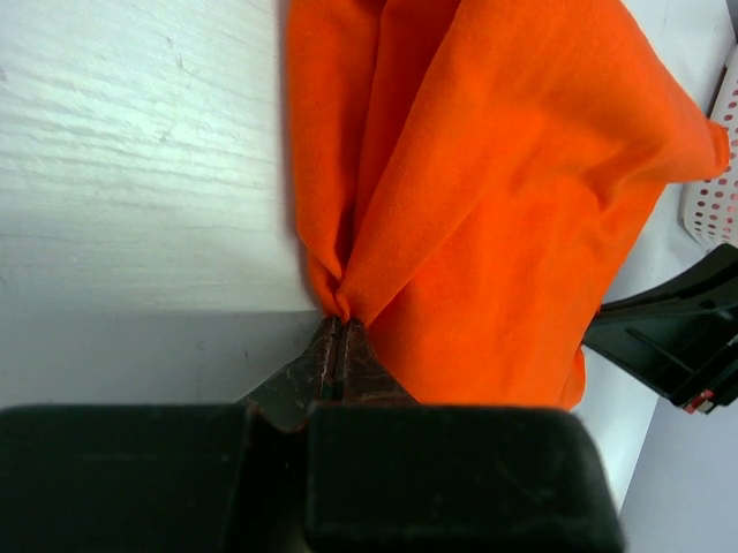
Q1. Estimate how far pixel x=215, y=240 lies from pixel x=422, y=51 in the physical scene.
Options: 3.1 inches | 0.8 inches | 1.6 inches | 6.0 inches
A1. 3.1 inches

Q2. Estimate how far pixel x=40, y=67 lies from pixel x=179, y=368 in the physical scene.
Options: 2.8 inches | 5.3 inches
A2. 2.8 inches

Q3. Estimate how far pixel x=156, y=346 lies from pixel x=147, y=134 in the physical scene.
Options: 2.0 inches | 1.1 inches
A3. 2.0 inches

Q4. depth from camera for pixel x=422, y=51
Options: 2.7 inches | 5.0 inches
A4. 5.0 inches

